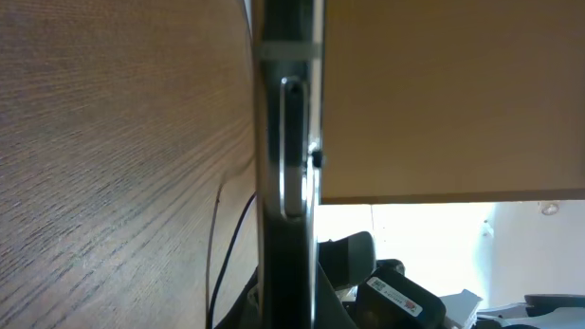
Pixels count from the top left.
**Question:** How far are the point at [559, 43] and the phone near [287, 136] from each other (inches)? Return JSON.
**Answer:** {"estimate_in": 37.1}

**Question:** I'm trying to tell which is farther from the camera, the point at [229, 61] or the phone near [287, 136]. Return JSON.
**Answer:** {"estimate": "point at [229, 61]"}

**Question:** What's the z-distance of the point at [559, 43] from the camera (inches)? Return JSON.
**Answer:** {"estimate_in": 27.7}

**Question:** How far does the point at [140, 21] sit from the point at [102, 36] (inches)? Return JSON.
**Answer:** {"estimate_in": 1.7}

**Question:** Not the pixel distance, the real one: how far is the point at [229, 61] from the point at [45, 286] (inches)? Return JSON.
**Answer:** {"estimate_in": 12.0}

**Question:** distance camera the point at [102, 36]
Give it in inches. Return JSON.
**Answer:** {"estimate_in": 7.2}

